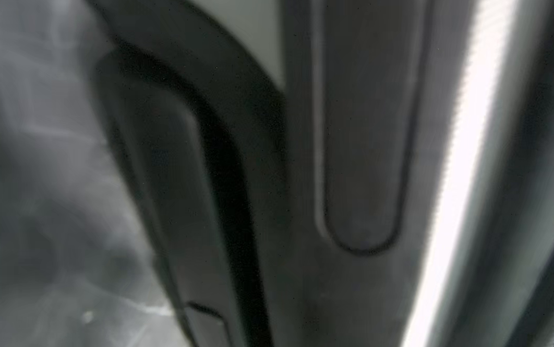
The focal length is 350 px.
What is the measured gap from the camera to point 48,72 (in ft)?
0.254

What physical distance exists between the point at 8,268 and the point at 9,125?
0.083ft

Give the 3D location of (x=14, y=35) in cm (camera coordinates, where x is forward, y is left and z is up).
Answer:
(7.2, 4.7, 2.4)

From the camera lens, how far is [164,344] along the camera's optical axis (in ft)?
0.396

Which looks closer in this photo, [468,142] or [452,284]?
[468,142]

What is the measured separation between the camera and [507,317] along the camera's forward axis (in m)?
0.084

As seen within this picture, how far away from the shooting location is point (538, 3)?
5.2cm

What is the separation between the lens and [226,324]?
0.095m

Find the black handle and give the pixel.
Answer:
(356, 82)

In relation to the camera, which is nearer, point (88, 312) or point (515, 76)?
point (515, 76)

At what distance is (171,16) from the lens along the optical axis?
6.1cm

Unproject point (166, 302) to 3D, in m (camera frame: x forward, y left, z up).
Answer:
(0.119, 0.035, -0.040)

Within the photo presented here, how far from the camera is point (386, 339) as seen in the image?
2.53 inches

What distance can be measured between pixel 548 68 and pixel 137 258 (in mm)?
107

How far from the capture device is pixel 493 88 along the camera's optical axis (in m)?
0.059

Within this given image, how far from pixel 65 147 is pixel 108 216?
2.0 cm
